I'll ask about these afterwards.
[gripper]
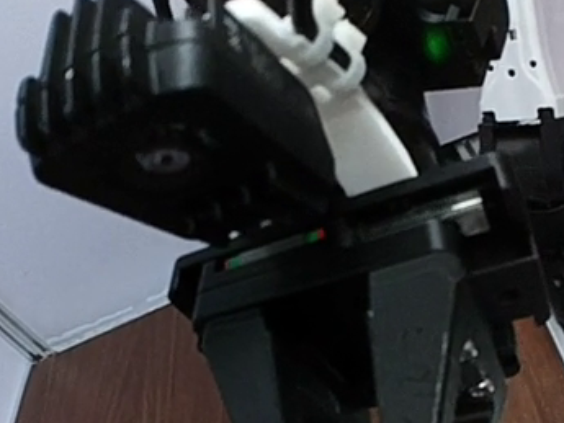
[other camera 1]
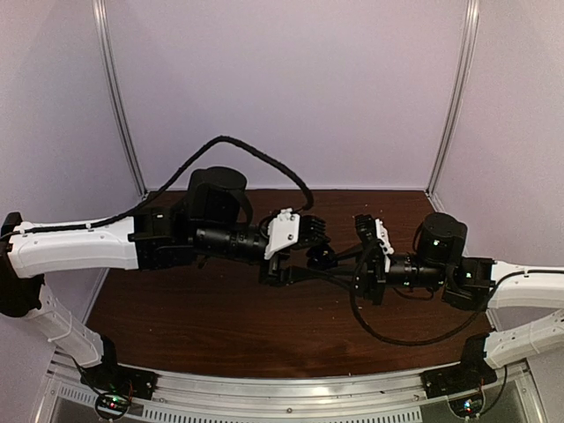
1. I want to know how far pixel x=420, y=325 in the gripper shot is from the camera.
109 millimetres
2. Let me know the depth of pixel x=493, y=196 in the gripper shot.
125 millimetres
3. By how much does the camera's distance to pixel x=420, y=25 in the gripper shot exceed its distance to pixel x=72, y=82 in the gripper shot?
136 millimetres
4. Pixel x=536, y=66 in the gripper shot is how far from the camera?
372 millimetres
